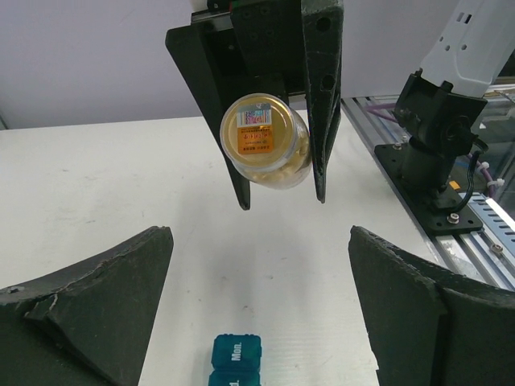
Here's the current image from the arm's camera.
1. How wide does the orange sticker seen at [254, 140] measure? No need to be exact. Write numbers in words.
Two centimetres.
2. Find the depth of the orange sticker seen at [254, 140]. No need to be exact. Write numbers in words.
Sixteen centimetres.
